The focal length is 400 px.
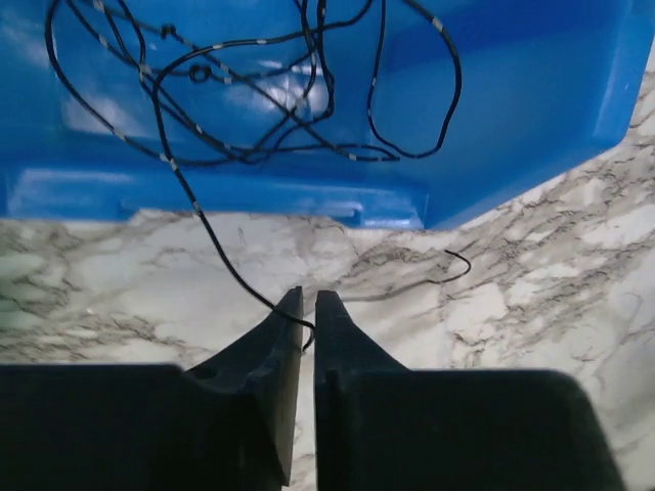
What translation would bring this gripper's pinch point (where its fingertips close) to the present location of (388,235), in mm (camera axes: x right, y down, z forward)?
(36, -26, 58)

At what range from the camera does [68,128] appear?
149mm

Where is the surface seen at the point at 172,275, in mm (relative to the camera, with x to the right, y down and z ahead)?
(-70, 11, 178)

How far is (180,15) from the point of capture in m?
0.147

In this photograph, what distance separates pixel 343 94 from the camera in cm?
17.5

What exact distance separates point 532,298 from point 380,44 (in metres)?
0.183

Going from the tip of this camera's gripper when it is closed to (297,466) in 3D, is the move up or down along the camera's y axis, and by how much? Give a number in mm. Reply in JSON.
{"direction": "down", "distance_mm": 26}

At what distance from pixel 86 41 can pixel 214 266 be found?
0.098 m

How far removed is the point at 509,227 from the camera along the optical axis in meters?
0.233

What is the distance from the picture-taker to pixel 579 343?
0.287 m

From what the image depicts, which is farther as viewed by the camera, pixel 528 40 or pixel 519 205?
pixel 519 205

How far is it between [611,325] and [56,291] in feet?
1.143

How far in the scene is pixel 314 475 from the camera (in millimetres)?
75

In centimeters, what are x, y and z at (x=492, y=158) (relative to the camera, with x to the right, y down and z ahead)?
(4.6, -2.6, 11.4)

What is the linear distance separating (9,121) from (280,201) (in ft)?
0.343

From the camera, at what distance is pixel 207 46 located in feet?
0.502

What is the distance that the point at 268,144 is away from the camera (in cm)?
17.3

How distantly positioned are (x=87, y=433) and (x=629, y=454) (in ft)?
1.540

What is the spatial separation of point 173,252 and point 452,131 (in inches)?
4.87

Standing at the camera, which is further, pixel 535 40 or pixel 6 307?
pixel 6 307

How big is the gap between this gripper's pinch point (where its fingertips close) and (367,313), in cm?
7.5

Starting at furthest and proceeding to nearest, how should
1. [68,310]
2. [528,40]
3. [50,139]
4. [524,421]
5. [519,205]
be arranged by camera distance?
1. [519,205]
2. [68,310]
3. [50,139]
4. [528,40]
5. [524,421]

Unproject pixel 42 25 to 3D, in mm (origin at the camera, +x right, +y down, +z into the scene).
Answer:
(-100, -78, 138)

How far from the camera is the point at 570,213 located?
0.246 m

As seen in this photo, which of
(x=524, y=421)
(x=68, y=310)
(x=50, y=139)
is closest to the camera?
(x=524, y=421)

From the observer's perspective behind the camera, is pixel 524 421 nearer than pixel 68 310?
Yes

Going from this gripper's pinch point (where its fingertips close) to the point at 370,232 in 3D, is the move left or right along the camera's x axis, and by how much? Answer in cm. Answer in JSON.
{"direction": "right", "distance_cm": 2.7}
